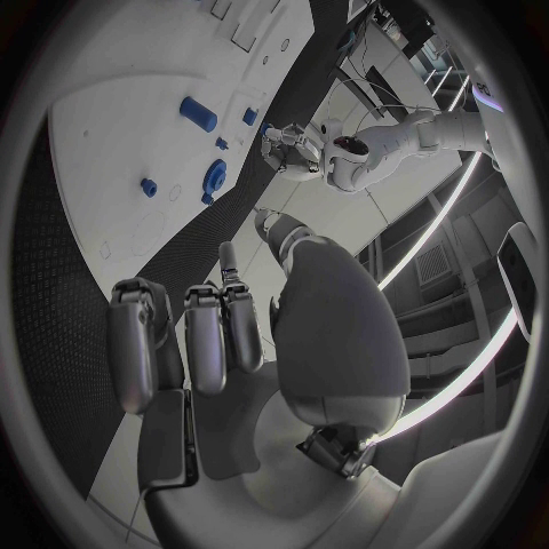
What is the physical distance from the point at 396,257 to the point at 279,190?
2511 millimetres

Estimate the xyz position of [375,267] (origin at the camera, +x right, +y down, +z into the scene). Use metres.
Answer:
(1.980, -0.101, 2.487)

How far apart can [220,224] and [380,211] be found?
1.541 metres

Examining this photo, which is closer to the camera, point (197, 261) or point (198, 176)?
point (198, 176)

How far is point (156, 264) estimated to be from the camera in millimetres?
258

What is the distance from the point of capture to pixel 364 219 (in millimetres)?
1389

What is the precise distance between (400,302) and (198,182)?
11.234ft

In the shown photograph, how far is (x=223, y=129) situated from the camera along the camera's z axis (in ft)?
0.686

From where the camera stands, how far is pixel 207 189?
27.1 cm

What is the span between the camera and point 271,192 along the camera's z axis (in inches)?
63.80

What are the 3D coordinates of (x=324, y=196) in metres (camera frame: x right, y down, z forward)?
(0.555, -0.634, 1.442)

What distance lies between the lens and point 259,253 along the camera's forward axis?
5.117 feet

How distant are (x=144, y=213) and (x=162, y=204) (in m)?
0.035

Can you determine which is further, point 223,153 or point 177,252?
point 177,252

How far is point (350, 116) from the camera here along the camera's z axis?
0.976 meters

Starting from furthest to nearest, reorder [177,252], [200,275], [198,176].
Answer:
[200,275]
[177,252]
[198,176]

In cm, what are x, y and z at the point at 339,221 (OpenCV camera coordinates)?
(73.6, -44.7, 150.7)

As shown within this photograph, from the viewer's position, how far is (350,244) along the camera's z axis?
1.580m

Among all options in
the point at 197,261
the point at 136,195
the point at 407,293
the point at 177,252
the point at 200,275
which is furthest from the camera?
the point at 407,293

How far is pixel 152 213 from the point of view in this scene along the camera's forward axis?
6.68 inches

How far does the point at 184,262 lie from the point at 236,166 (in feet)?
0.868

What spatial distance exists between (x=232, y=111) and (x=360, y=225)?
5.327ft
